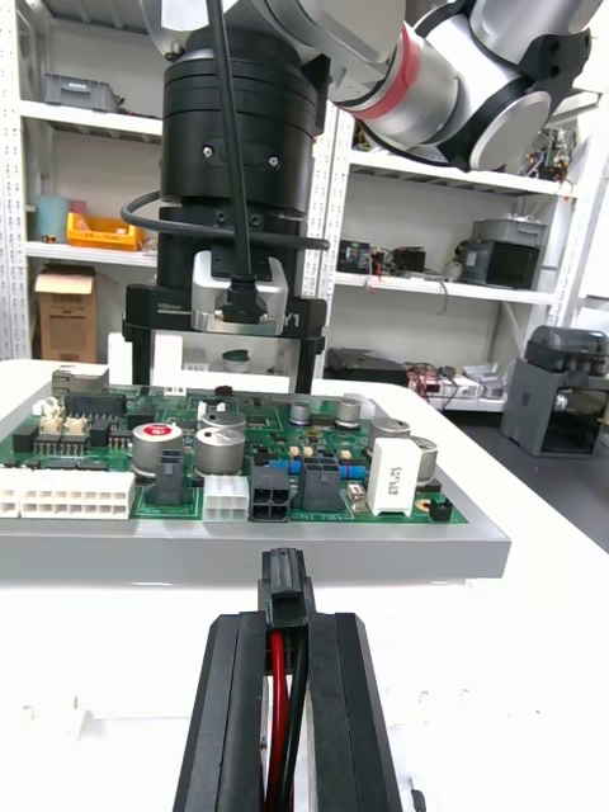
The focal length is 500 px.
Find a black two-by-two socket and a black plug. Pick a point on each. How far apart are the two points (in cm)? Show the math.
Black two-by-two socket: pixel (270, 489), depth ≈ 15.9 cm
Black plug: pixel (287, 596), depth ≈ 10.9 cm
Difference across the image ≈ 1.7 cm
Depth difference = 15.9 - 10.9 = 5.0 cm
Distance = √(difference across the image² + depth difference²) = √(1.7² + 5.0²) = 5.3 cm
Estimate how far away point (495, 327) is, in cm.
298.6
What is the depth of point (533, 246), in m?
2.562
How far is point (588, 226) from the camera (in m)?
2.552
